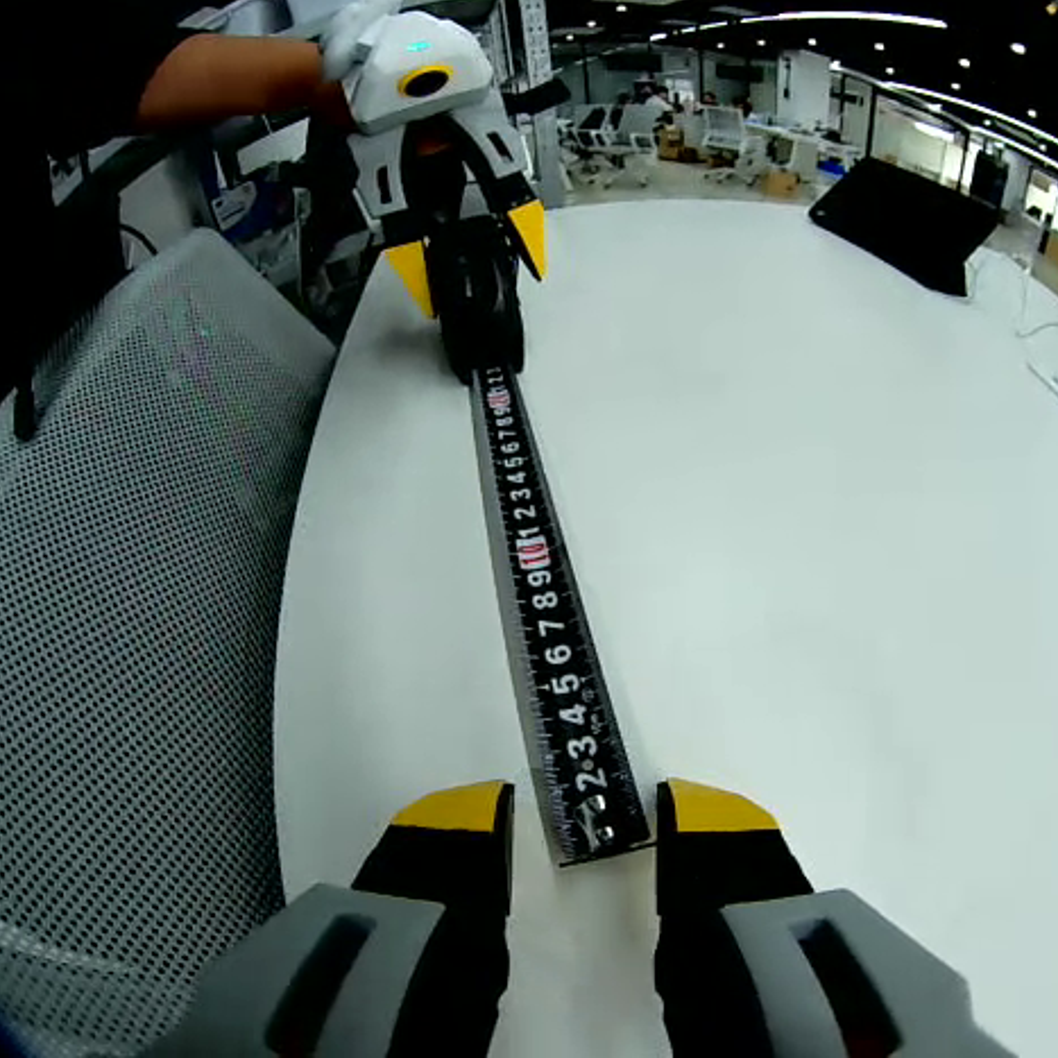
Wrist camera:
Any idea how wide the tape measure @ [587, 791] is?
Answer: 1.1 in
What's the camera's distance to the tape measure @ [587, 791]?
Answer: 4.8 in
